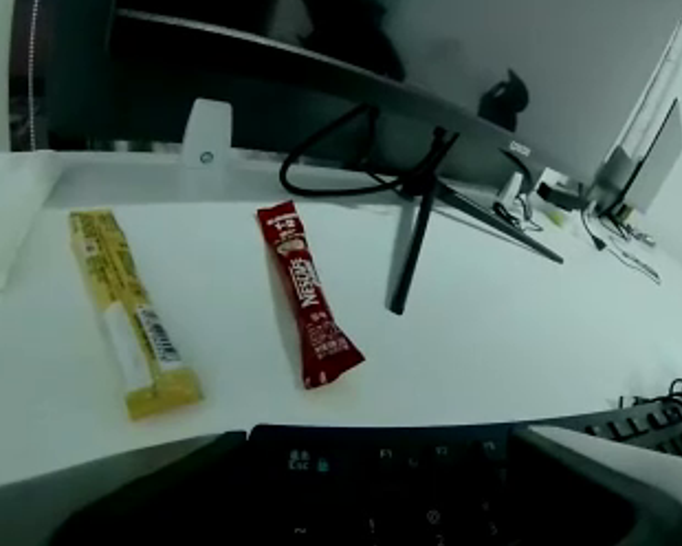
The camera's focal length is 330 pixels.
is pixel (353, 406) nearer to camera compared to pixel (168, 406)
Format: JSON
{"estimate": false}
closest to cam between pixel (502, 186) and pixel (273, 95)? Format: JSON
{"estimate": "pixel (273, 95)"}
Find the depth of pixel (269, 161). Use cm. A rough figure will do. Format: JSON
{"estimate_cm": 31}
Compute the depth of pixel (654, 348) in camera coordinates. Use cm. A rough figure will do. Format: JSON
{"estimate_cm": 27}
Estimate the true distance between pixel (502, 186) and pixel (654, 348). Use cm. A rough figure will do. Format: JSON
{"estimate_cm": 40}
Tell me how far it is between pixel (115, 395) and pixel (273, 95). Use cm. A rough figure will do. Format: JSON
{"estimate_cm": 26}
